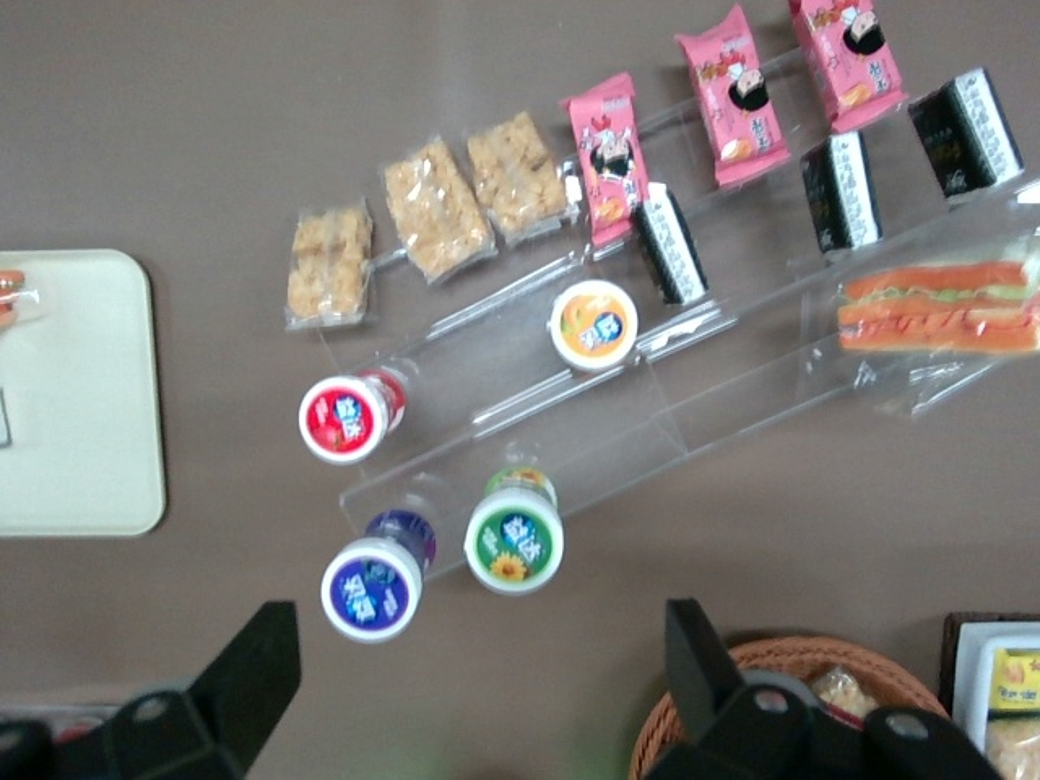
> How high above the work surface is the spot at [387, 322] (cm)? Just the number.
0
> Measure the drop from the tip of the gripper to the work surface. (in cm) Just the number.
42
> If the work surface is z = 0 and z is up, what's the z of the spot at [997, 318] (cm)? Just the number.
24
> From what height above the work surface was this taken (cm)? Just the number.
57
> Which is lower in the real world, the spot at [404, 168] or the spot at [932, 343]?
spot at [404, 168]
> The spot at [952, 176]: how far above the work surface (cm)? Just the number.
11
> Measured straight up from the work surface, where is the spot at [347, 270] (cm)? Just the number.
5
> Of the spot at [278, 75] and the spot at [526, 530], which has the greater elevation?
spot at [526, 530]
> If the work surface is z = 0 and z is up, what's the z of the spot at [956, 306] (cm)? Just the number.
22
